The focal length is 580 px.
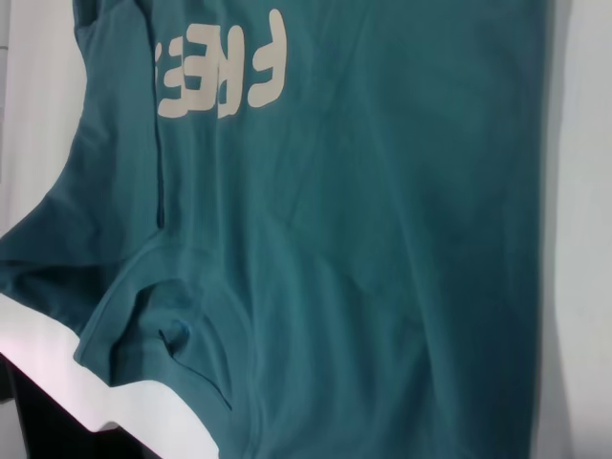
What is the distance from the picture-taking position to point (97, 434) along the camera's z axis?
1.665 ft

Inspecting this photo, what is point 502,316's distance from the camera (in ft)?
0.663

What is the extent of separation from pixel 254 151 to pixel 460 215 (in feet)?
0.480

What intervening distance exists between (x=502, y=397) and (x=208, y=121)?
245mm

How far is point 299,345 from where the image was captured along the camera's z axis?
28.2 cm

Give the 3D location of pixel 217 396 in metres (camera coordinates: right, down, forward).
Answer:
(-0.055, 0.096, 0.342)

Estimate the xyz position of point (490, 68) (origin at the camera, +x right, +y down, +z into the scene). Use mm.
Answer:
(64, -59, 208)

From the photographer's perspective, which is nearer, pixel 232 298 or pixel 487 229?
pixel 487 229

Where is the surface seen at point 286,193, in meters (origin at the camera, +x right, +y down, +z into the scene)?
(-0.013, -0.020, 0.298)

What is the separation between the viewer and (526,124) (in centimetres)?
20.0

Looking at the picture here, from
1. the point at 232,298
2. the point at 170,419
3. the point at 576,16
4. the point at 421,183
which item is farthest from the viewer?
the point at 170,419

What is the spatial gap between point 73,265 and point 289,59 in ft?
0.945

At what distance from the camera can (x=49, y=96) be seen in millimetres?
667

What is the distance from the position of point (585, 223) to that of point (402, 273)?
0.237 feet

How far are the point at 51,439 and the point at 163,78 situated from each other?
545mm

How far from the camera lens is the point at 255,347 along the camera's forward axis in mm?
312

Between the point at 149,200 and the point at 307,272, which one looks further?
the point at 149,200

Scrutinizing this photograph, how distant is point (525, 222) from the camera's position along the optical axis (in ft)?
0.657

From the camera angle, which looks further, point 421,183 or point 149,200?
point 149,200

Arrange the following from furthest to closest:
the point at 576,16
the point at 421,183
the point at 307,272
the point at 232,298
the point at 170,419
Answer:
the point at 170,419 → the point at 232,298 → the point at 307,272 → the point at 421,183 → the point at 576,16

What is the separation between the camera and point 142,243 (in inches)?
16.59

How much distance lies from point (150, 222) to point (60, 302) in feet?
0.448

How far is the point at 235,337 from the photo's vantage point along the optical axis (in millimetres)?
328
